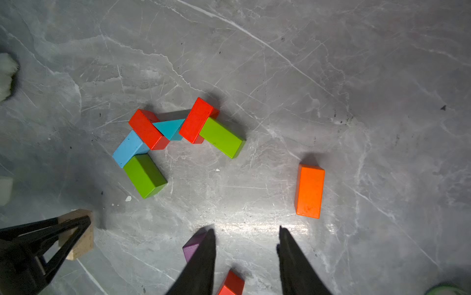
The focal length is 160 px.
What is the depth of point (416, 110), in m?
0.217
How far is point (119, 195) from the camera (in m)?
0.304
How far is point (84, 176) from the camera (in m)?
0.320
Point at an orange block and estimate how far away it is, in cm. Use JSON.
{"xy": [309, 186], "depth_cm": 21.4}
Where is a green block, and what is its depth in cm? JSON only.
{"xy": [148, 179], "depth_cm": 26.1}
